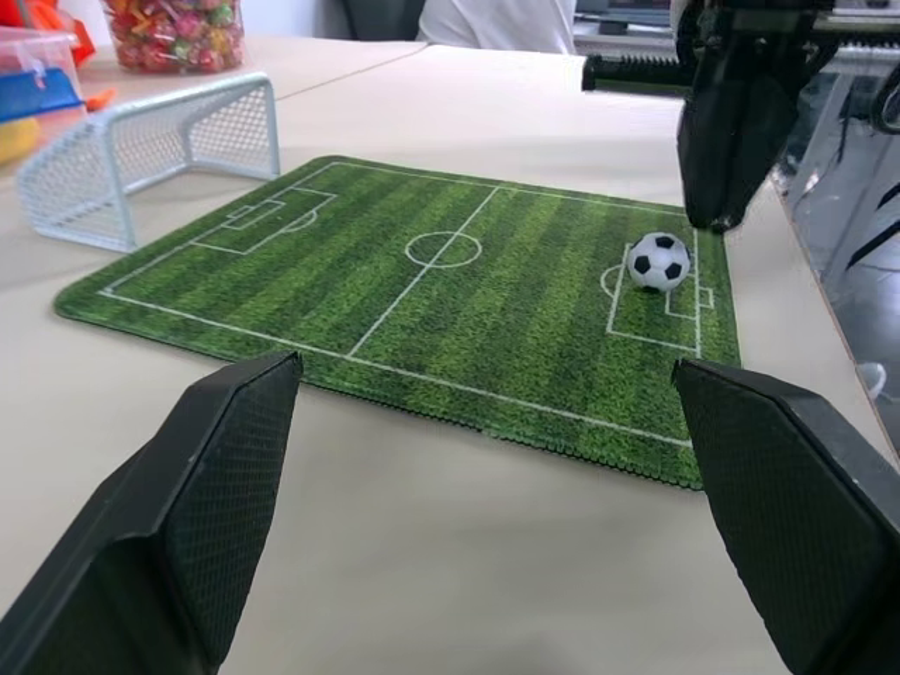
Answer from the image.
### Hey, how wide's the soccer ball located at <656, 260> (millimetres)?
I'd estimate 23 millimetres.

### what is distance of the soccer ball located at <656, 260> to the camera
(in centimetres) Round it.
About 20 centimetres.

